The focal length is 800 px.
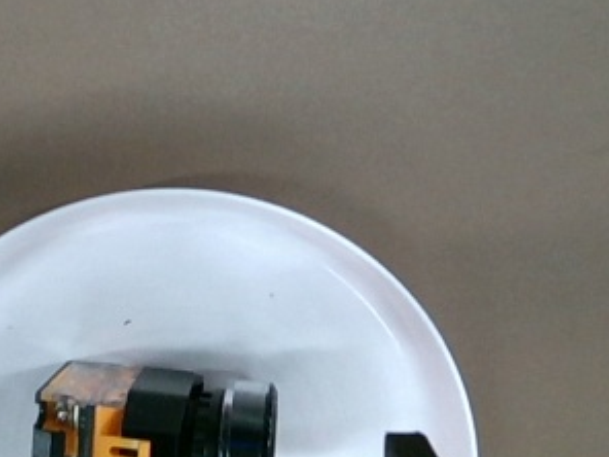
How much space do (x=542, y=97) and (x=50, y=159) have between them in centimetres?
15.1

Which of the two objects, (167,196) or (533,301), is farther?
(533,301)

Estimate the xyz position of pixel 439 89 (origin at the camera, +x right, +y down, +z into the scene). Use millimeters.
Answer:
(40, -42, 246)

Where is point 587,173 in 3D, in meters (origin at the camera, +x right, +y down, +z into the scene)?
(0.087, -0.018, 0.259)

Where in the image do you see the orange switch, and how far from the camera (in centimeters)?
(153, 435), 21.7 centimeters

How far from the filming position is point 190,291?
0.244 m

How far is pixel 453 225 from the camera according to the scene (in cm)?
25.6

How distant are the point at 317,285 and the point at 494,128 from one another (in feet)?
0.237

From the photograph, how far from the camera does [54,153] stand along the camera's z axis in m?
0.233

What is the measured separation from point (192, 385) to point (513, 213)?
112 mm

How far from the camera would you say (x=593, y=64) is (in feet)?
0.825

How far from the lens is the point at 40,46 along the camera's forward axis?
0.225 metres

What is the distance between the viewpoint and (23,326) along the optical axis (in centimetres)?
23.8

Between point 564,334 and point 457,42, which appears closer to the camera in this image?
point 457,42

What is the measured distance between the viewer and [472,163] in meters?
0.253

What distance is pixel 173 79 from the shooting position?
0.765ft

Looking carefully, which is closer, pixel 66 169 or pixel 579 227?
pixel 66 169

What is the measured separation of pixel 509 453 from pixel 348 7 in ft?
0.504
